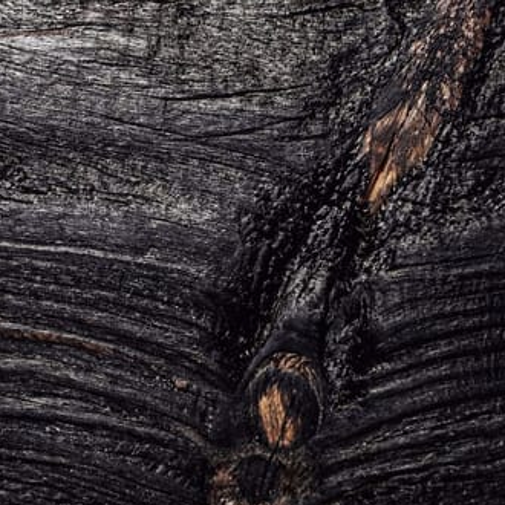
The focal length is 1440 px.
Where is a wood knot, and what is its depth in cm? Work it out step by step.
Location: (286, 400)
Edges: (282, 447), (289, 354)
Size in pixels = √((289 - 282)² + (447 - 354)²) = 93 px
Physical size ≈ 2.5 cm
Distance = focal length · physical size / size in pixels = 1440 · 2.5 / 93 = 38.7 cm
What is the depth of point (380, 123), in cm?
37.6
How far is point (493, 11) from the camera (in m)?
0.376
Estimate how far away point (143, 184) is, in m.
0.384
